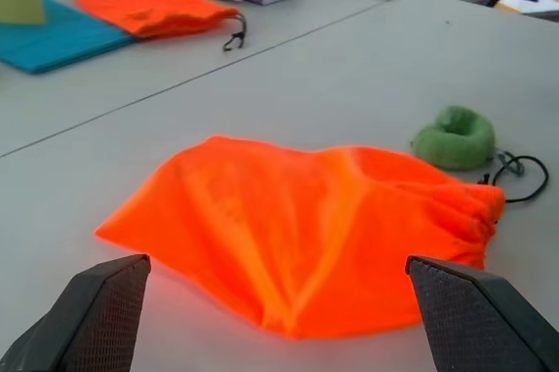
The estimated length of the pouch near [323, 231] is 7.4 inches.
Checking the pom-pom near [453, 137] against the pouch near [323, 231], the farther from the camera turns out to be the pom-pom.
